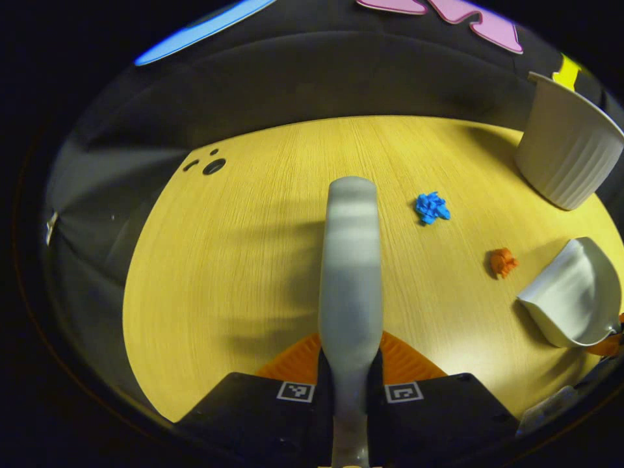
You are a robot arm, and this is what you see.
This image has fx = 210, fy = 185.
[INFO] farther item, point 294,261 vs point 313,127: point 313,127
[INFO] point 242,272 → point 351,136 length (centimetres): 31.9
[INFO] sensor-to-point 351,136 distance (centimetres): 34.3
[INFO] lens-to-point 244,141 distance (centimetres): 41.8
